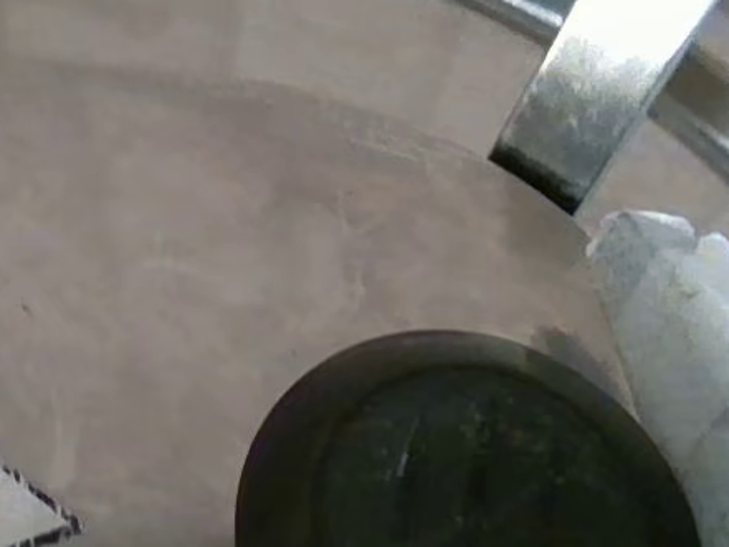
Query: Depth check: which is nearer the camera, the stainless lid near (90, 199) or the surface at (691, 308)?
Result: the surface at (691, 308)
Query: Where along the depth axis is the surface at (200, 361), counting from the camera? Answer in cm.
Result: approx. 14.4cm
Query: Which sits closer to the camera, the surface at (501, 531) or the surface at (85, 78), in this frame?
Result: the surface at (501, 531)
